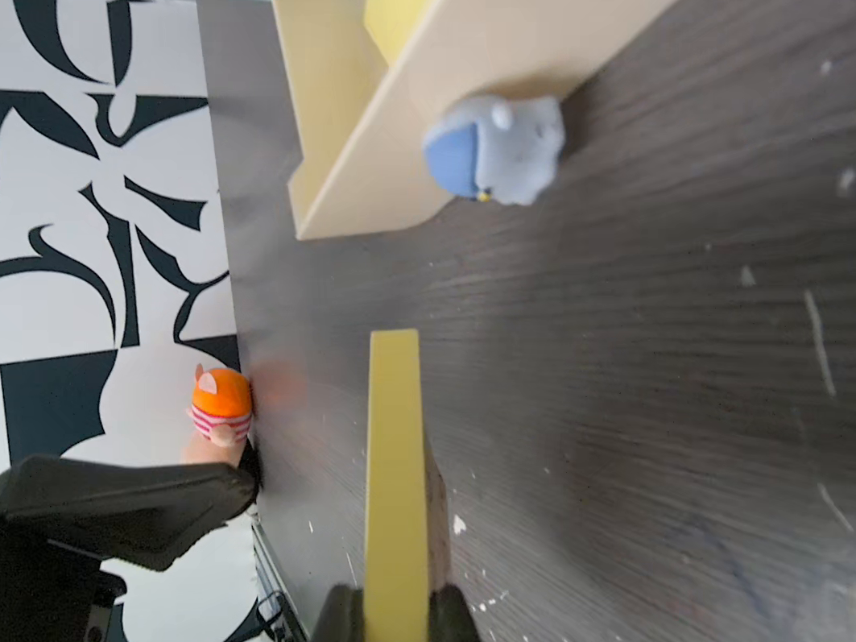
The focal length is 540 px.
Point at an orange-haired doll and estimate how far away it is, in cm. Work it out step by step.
Position in the image: (221, 391)
Edge pixels: (189, 413), (250, 422)
Span in pixels = sqrt((250 - 189)**2 + (422 - 413)**2) = 62 px
Real span ~ 7.5 cm
Distance = focal length * real span / span in pixels = 540 * 7.5 / 62 = 65.3 cm
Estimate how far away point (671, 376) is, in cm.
12.1
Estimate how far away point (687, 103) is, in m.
0.111
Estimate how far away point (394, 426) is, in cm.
10.8
